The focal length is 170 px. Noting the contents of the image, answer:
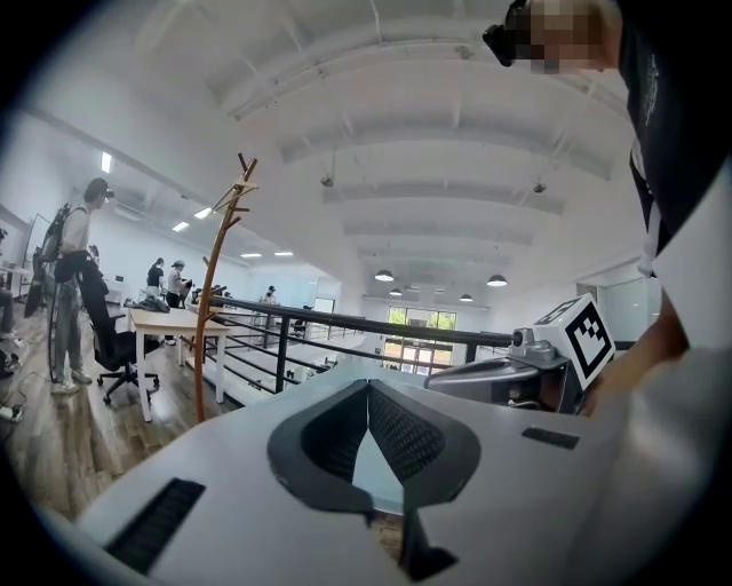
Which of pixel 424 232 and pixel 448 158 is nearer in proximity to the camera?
pixel 448 158

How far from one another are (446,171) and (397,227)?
2.264 metres

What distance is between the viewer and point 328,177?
2.292 meters

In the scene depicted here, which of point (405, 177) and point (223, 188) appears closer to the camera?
point (223, 188)

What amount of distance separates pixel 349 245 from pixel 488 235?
171.30 inches

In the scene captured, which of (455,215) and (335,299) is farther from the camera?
(335,299)

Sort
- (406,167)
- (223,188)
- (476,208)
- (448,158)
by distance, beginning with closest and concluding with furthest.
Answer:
1. (223,188)
2. (448,158)
3. (406,167)
4. (476,208)

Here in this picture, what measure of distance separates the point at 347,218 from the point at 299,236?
1664 mm

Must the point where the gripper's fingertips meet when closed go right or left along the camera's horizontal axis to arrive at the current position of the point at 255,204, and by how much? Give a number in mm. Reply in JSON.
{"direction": "left", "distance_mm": 1883}

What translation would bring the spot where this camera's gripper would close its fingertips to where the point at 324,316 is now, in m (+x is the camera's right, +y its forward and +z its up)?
(-0.339, 1.247, -0.141)

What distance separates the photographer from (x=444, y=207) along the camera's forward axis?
3658mm

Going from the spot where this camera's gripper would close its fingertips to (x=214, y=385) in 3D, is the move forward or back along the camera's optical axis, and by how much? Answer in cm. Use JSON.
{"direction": "forward", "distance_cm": 130.1}

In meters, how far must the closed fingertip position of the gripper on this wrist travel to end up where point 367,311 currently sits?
6.701

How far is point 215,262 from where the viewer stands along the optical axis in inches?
22.60

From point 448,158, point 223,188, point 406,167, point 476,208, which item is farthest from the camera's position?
point 476,208

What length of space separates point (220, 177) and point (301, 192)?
179.3 cm

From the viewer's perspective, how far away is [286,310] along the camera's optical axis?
1.461m

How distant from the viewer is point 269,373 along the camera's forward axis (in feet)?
4.437

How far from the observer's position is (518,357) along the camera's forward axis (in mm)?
149

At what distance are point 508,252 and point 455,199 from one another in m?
2.791

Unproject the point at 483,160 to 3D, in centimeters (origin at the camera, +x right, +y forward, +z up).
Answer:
(201.6, 219.9, 225.9)

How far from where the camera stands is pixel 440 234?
14.704ft

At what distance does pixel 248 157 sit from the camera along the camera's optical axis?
6.564 feet

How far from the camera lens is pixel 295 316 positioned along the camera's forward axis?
56.01 inches

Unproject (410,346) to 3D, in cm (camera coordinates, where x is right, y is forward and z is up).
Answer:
(198.0, 740.0, -240.9)

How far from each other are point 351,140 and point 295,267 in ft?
13.494

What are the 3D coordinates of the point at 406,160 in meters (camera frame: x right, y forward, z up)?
(0.741, 2.648, 2.381)
